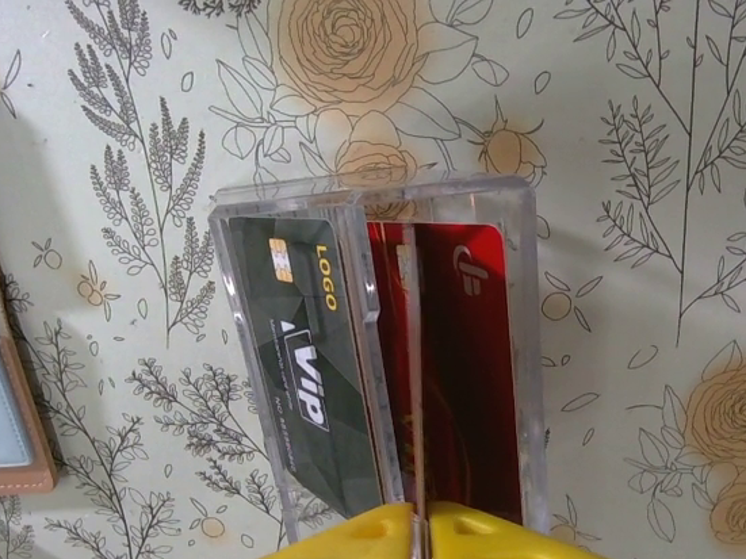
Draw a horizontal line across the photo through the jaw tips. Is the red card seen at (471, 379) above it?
Yep.

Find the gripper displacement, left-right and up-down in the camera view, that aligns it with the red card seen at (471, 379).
Move the gripper 12 mm to the right and 12 mm up.

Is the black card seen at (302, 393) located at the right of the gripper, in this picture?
Nope.

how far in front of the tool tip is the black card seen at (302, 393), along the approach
The black card seen at (302, 393) is 57 mm ahead.

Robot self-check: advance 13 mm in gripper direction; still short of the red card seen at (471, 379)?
Yep.

